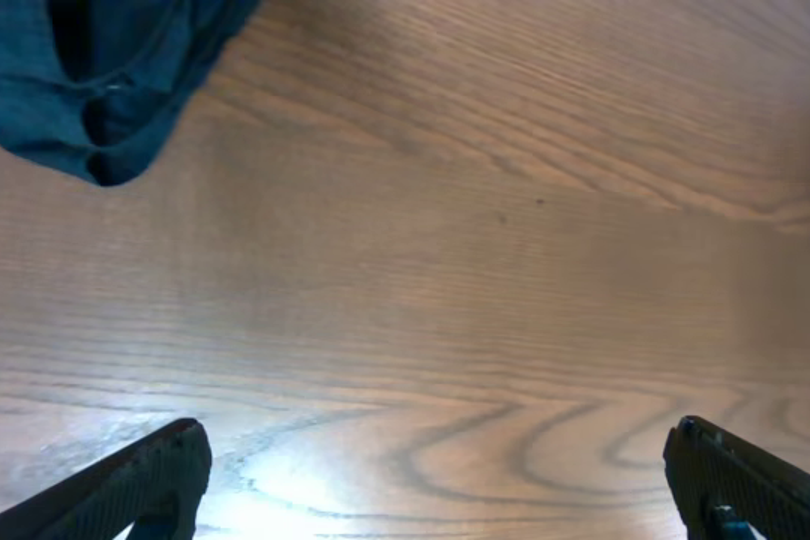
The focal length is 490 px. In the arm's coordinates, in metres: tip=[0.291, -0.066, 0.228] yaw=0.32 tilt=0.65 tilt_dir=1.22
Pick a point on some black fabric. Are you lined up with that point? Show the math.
Black fabric: at (81, 69)
Where the gripper would land if lowered straight down: (279, 333)
Error right in the picture ~ -0.096 m
Error up in the picture ~ 0.124 m
Picture right, in the arm's axes = (cos(yaw), sin(yaw)) = (cos(0.32), sin(0.32)) = (0.949, 0.315)
Picture up, in the arm's axes = (-sin(yaw), cos(yaw)) = (-0.315, 0.949)
Move = error right * picture right + error up * picture up = -0.096 * (0.949, 0.315) + 0.124 * (-0.315, 0.949) = (-0.130, 0.087) m
Target = tip + move = (0.291, -0.066) + (-0.130, 0.087) = (0.161, 0.021) m
Length of the move = sqrt((-0.130)**2 + 0.087**2) = 0.156 m
Lined up (within 0.02 m)? 0.156 >= 0.02, so no
